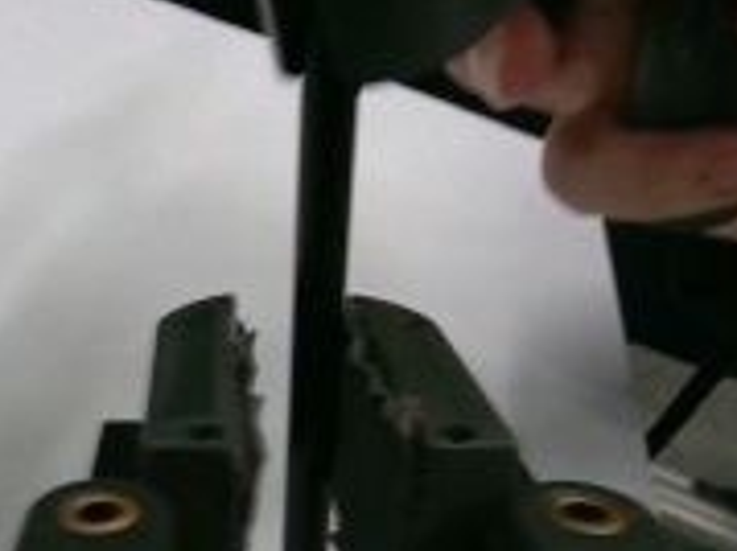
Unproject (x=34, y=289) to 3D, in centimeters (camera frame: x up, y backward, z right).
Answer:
(-0.4, -26.0, -10.1)

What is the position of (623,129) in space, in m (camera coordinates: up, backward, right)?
(0.027, -0.181, 0.046)

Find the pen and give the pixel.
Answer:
(319, 326)

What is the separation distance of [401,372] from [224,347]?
0.066 feet

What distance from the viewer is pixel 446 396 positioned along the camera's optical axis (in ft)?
0.285

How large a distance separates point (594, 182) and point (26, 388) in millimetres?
147

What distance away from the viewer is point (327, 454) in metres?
0.099

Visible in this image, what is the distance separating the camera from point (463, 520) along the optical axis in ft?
0.254

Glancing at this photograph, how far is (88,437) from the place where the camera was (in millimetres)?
221

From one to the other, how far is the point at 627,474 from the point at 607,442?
0.043 feet

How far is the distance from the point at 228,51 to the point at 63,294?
0.235m

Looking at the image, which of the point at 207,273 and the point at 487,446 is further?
the point at 207,273

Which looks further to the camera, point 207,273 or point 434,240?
point 434,240

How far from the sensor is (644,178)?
0.585ft

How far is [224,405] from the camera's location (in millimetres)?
83

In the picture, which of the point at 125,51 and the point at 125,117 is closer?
the point at 125,117

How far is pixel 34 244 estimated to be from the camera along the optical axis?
0.908ft

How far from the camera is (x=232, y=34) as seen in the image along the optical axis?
0.482 metres
